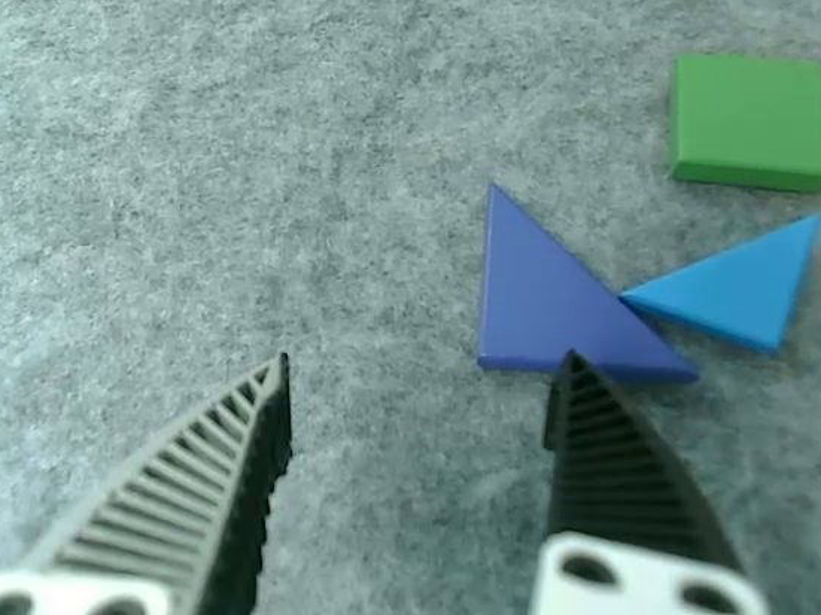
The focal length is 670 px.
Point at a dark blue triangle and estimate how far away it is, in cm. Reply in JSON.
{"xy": [541, 303], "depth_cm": 14.0}
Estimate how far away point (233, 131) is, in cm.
18.2
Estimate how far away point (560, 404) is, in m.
0.111
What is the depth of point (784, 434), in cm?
13.6
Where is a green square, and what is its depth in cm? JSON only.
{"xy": [750, 121], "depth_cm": 14.7}
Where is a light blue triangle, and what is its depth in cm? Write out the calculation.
Location: (735, 291)
Edge pixels: (719, 253), (758, 348)
Span in pixels = √((758 - 719)² + (348 - 253)²) = 103 px
Actual span ≈ 2.0 cm
Distance from the camera = focal length · actual span / span in pixels = 670 · 2.0 / 103 = 13.0 cm
